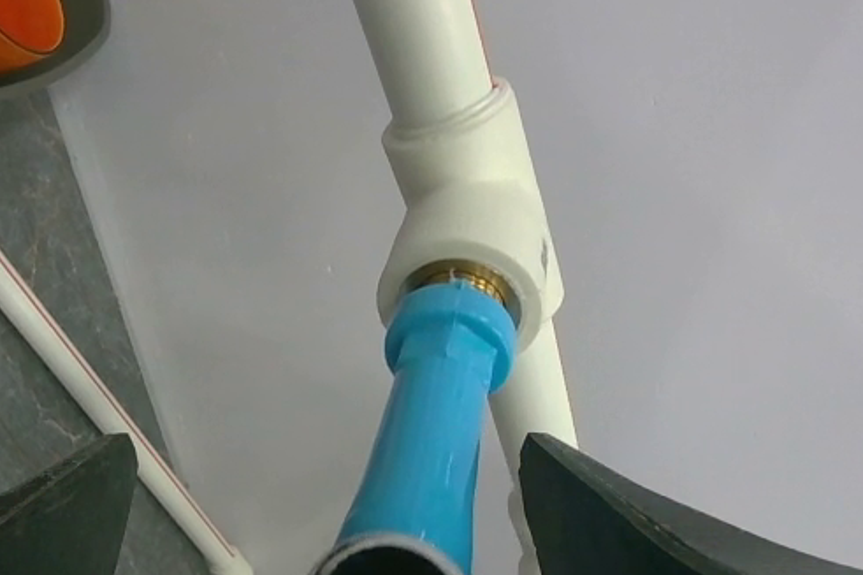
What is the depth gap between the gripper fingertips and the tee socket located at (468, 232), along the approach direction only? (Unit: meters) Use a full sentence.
The forward offset of the tee socket located at (468, 232) from the gripper's fingertips along the gripper's axis is 0.040 meters.
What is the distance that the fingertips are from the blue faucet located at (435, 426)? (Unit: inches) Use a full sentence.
The gap between the jaw tips and the blue faucet located at (435, 426) is about 1.4 inches.
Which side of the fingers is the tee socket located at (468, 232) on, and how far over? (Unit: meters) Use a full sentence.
The left/right displacement of the tee socket located at (468, 232) relative to the tool tip is 0.032 meters right.
